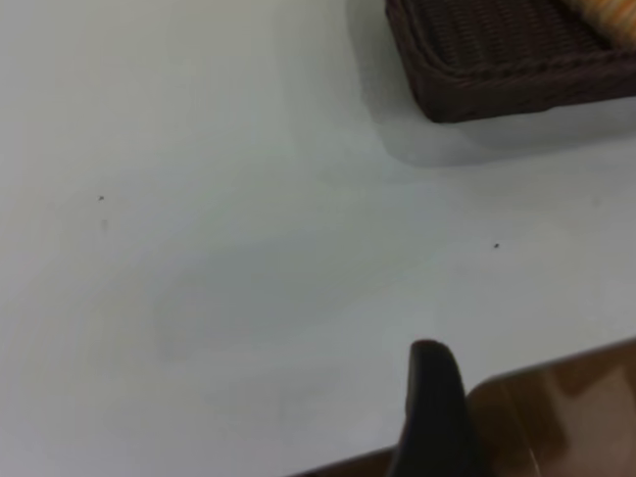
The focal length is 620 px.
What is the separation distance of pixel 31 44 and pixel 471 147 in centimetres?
27.8

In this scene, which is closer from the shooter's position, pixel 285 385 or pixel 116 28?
pixel 285 385

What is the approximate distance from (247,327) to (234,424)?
0.05 metres

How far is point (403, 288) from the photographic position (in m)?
0.32

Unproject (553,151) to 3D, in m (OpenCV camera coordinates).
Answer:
(0.137, -0.050, 0.365)

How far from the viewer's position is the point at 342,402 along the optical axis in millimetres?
286

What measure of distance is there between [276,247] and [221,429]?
0.312 feet

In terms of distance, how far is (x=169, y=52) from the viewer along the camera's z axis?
0.40 metres

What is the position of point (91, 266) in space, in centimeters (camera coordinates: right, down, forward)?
(-11.3, 1.4, 31.6)

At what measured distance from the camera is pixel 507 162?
359 millimetres

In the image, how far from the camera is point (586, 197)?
349 mm

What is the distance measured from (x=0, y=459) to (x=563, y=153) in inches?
12.83

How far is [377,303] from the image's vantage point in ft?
1.02

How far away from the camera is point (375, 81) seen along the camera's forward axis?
388mm

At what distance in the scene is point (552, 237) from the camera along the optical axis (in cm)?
33.4

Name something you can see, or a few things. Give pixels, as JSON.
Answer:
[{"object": "roll", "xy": [612, 11]}]
